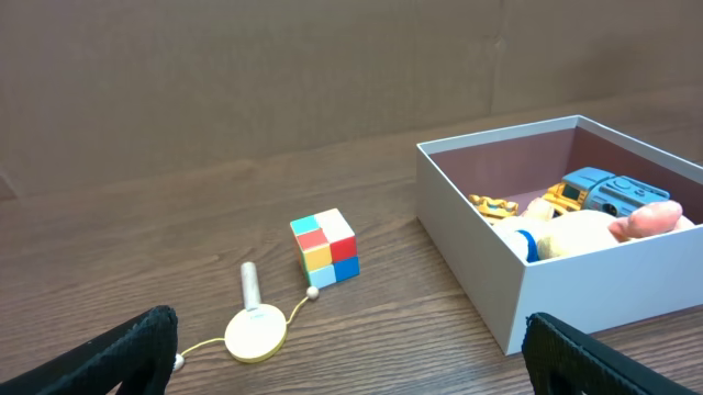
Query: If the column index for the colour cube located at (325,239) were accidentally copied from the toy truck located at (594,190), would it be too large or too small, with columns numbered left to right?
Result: too large
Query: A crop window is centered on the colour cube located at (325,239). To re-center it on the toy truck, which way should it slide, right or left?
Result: right
